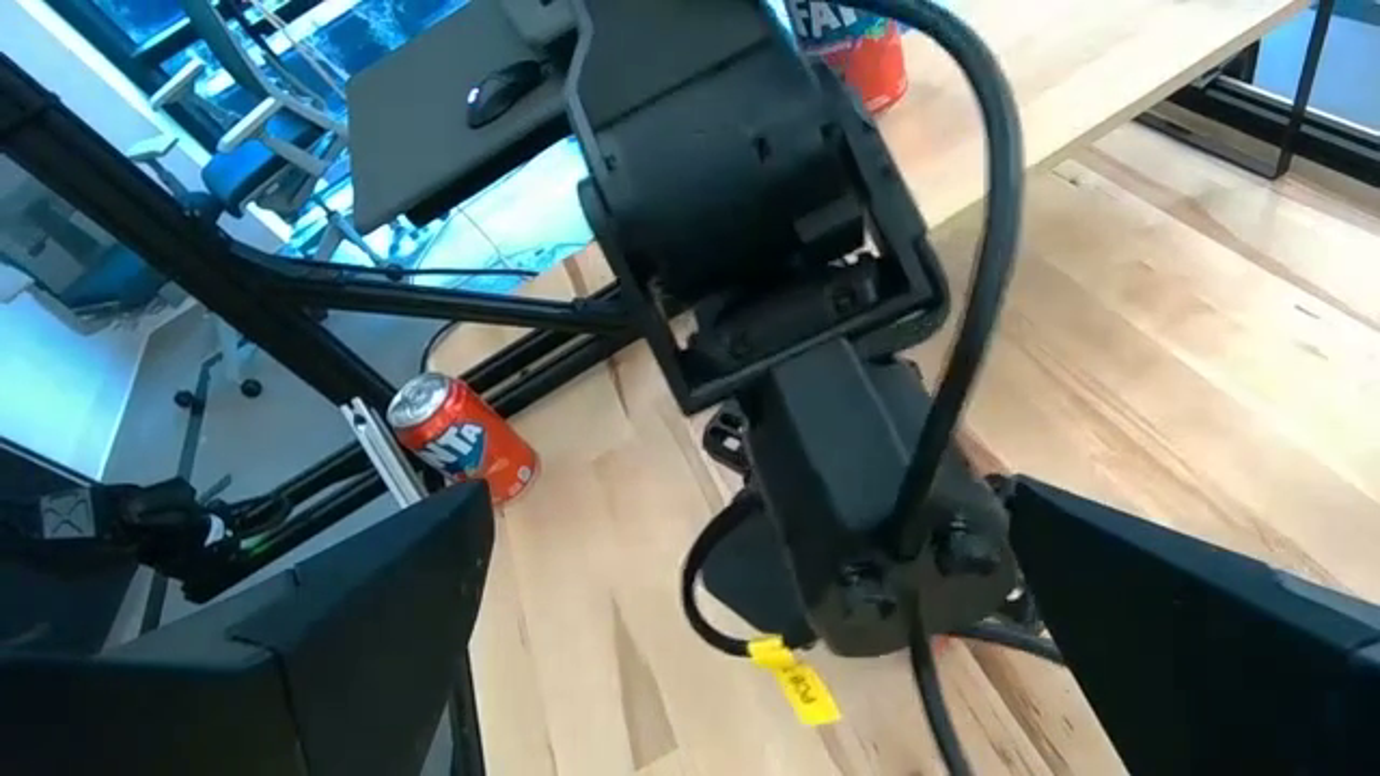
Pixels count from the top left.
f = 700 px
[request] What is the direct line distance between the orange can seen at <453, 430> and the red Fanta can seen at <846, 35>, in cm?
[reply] roughly 39.1 centimeters
